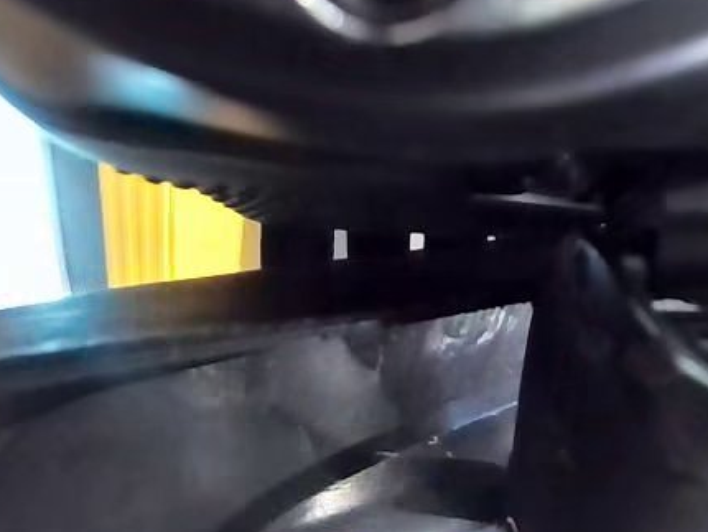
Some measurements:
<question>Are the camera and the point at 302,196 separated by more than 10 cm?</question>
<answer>no</answer>
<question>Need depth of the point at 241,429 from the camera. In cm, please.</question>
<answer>The point at 241,429 sits about 7.8 cm away.</answer>
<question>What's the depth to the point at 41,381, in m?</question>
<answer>0.072 m.</answer>
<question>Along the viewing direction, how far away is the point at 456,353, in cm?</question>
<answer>8.0 cm, roughly.</answer>
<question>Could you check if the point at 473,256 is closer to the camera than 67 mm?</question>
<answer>no</answer>
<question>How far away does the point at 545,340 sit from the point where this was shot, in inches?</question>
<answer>Around 2.6 in.</answer>
